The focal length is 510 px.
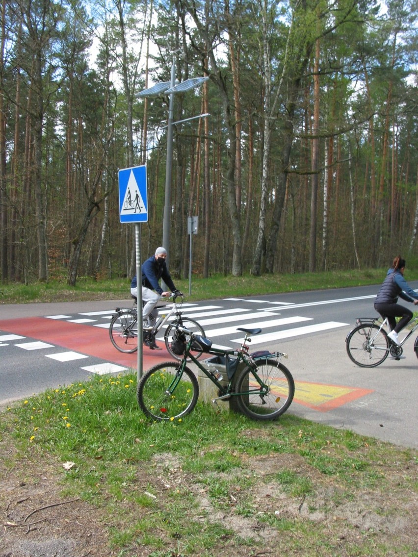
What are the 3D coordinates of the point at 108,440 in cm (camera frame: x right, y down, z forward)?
(-92, 148, 463)

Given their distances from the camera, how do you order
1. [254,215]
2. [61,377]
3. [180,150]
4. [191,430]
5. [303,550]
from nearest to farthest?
1. [303,550]
2. [191,430]
3. [61,377]
4. [180,150]
5. [254,215]

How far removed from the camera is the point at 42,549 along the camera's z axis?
118 inches

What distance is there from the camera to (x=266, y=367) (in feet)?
18.0

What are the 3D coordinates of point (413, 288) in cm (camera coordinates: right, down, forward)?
(1020, 48, 2527)

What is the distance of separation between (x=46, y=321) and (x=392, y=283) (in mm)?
8507

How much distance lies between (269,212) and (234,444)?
38294 mm

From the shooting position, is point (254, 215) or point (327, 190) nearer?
point (327, 190)

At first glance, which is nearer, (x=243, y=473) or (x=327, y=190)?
(x=243, y=473)

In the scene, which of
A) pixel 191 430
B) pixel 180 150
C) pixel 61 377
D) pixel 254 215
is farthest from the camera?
pixel 254 215

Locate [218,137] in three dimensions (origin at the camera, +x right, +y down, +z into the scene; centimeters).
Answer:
(61, -954, 3422)

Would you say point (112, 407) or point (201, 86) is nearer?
point (112, 407)

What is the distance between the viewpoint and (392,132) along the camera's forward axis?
34.9 meters

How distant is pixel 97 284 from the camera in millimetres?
24094

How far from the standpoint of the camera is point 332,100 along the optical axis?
2820 centimetres

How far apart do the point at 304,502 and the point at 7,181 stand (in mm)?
19945

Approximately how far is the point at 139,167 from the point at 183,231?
130ft

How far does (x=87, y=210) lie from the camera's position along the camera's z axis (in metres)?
22.0

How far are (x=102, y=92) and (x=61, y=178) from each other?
5975 millimetres

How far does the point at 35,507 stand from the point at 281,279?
74.2 feet

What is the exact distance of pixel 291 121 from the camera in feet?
83.4

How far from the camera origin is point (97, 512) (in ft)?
11.2

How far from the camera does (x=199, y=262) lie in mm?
47500
